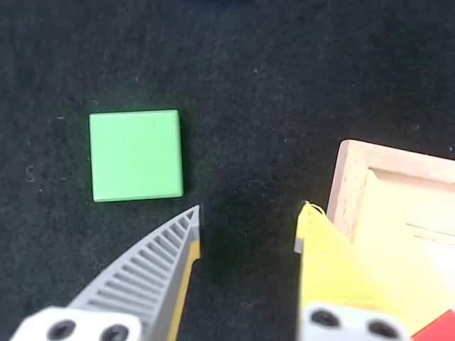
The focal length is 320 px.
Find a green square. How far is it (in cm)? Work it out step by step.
Position in the image: (135, 145)
Endpoints: (91, 157), (181, 153)
Span in the image = √((181 − 91)² + (157 − 153)²) = 90 px
Physical span ≈ 3.6 cm
Distance from the camera = focal length × physical span / span in the image = 320 × 3.6 / 90 = 12.8 cm
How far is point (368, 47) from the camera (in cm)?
14.3
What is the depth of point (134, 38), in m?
0.139
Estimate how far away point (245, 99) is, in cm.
14.1
